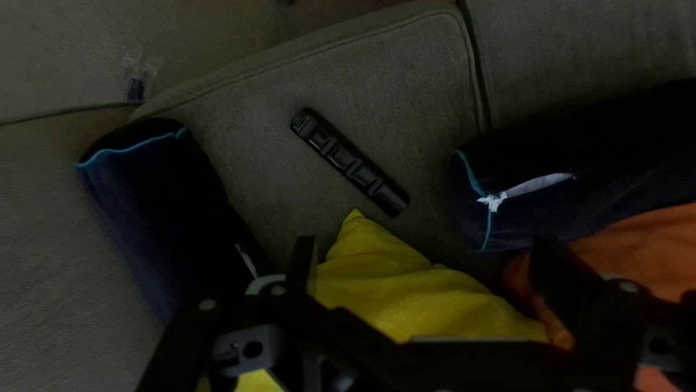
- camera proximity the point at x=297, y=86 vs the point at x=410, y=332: The point at x=410, y=332
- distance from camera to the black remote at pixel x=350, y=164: 23.9 inches
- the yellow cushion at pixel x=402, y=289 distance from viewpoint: 21.0 inches
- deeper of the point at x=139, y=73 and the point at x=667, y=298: The point at x=139, y=73
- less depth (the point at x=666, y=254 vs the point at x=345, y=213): The point at x=666, y=254
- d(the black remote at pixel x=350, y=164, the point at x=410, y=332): 10.1 inches
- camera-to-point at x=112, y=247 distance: 22.6 inches
